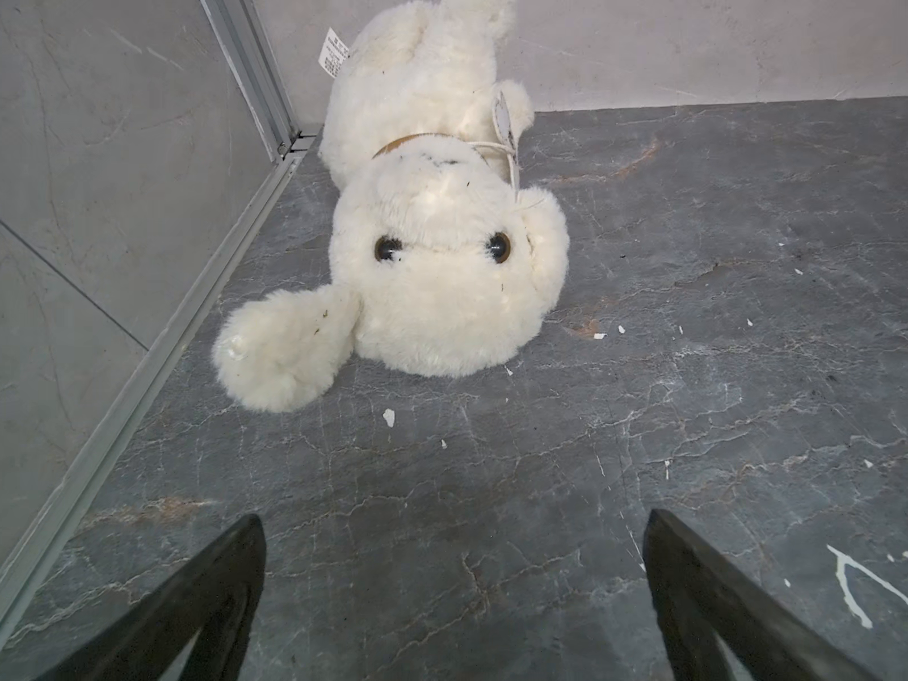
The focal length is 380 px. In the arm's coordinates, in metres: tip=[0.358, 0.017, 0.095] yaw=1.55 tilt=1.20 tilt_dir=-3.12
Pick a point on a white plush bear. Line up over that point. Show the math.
White plush bear: at (442, 282)
Spot straight below the gripper: (473, 603)
Offset right in the picture ~ -0.007 m
Offset up in the picture ~ 0.106 m
Picture right, in the arm's axes = (cos(yaw), sin(yaw)) = (cos(1.55), sin(1.55)) = (0.021, 1.000)
Picture up, in the arm's axes = (-sin(yaw), cos(yaw)) = (-1.000, 0.021)
Move = offset right * picture right + offset up * picture up = -0.007 * (0.021, 1.000) + 0.106 * (-1.000, 0.021) = (-0.106, -0.005) m
New position = tip + move = (0.358, 0.017) + (-0.106, -0.005) = (0.252, 0.012) m
Length of the move = sqrt((-0.106)**2 + (-0.005)**2) = 0.106 m
Lined up already (within 0.02 m)? 0.106 >= 0.02, so no
